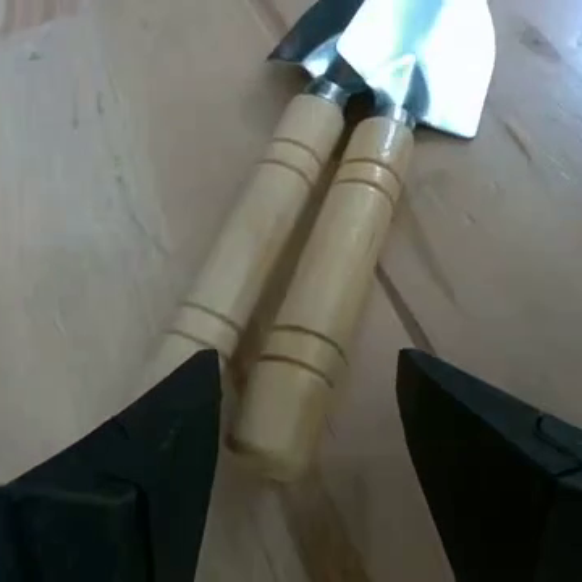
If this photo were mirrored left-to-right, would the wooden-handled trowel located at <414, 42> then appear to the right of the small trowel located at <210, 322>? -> No.
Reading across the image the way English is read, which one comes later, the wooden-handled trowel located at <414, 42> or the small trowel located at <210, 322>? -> The wooden-handled trowel.
